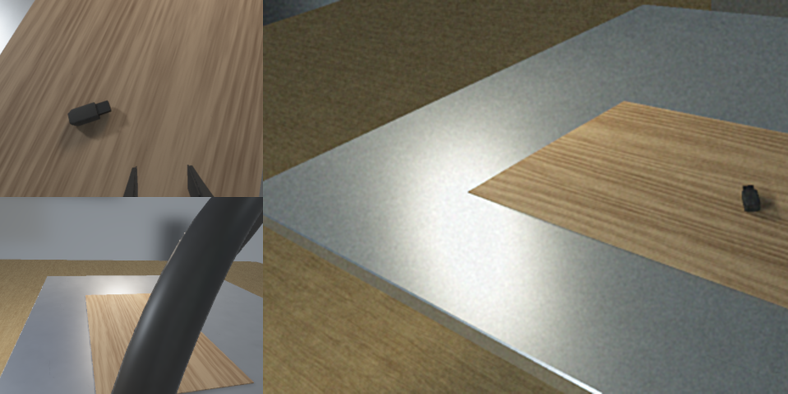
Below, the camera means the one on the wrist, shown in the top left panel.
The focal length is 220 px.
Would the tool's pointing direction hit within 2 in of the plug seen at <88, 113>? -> No.
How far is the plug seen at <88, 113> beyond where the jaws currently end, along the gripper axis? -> 114 mm.
